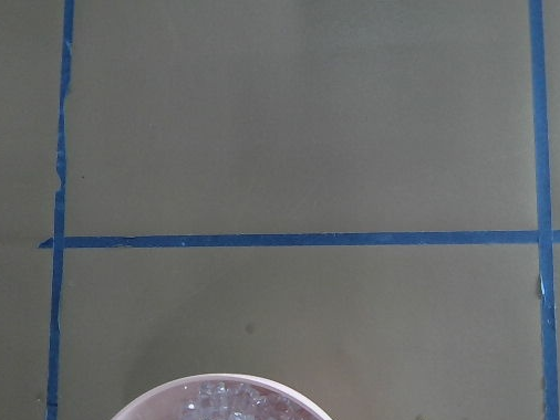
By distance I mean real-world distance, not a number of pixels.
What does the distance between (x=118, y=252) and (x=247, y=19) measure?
0.754 feet

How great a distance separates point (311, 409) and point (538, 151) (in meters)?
0.262

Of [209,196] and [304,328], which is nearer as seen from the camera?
[304,328]

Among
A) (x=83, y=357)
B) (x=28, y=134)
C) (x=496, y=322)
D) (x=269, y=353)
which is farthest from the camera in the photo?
(x=28, y=134)

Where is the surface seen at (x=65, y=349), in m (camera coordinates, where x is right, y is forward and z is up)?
(-0.185, 0.449, -0.121)

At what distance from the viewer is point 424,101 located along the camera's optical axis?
0.413m

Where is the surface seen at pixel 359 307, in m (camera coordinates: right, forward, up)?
(0.063, 0.405, -0.079)

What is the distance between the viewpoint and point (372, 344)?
400 millimetres

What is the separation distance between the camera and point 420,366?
0.391 meters

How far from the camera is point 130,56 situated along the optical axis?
46.6 centimetres

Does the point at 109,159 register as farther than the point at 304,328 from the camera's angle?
Yes

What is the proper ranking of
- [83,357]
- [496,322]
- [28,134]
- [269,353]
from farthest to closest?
1. [28,134]
2. [83,357]
3. [269,353]
4. [496,322]

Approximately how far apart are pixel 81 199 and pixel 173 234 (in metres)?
0.091

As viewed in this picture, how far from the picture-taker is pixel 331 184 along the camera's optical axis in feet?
1.378

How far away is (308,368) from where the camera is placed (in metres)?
0.407

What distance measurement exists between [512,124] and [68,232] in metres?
0.385

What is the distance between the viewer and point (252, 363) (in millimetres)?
416

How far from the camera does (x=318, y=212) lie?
42.0 centimetres

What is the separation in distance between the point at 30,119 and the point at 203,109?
0.163 metres

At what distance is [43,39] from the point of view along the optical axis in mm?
485

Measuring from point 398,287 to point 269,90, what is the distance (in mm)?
197

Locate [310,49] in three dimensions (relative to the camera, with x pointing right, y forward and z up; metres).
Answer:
(0.026, 0.435, 0.136)

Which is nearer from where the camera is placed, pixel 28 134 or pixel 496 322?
pixel 496 322
